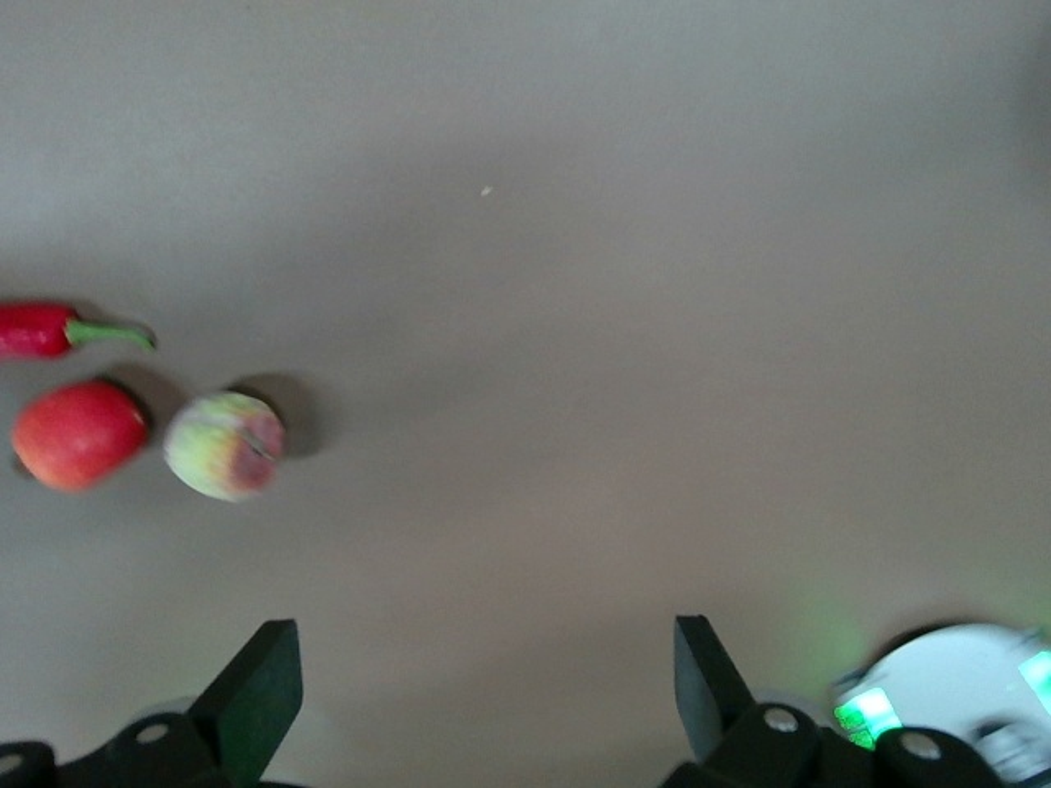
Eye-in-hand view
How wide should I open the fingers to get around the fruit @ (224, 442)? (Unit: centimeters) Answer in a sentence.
A gripper closing on the fruit @ (224, 442) needs an opening of about 7.7 centimeters.
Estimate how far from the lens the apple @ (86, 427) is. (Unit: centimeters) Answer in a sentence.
The z-distance from the camera to the apple @ (86, 427) is 42.8 centimeters.
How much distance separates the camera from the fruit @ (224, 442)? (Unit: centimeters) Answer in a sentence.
The camera sees the fruit @ (224, 442) at a depth of 43.8 centimeters.
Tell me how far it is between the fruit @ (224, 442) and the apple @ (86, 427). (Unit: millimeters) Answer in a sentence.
The fruit @ (224, 442) and the apple @ (86, 427) are 91 millimeters apart.
